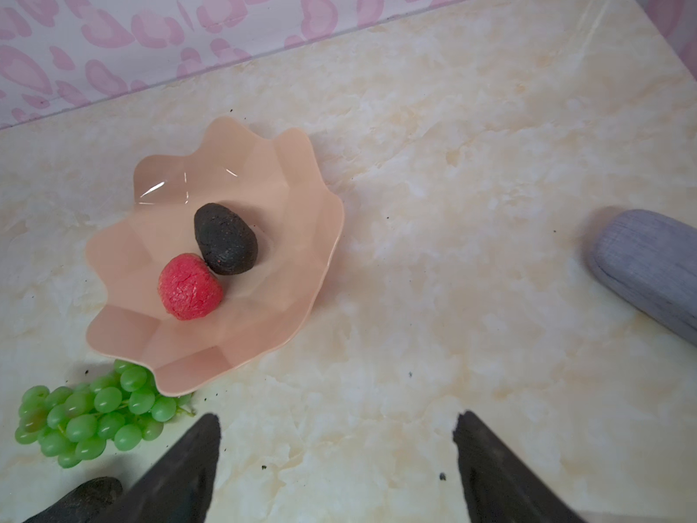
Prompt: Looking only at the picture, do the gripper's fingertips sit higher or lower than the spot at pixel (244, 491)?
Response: Higher.

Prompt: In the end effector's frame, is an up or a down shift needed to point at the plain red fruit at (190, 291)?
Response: Down.

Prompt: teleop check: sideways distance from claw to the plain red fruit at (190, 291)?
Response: Left: 12.7 centimetres.

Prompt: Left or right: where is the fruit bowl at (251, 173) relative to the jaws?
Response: Left.

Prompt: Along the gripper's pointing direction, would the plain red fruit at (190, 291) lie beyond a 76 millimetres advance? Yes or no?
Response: Yes.

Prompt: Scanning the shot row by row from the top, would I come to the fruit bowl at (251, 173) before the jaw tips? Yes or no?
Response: Yes.

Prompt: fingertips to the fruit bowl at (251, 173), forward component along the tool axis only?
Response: 27.1 centimetres.

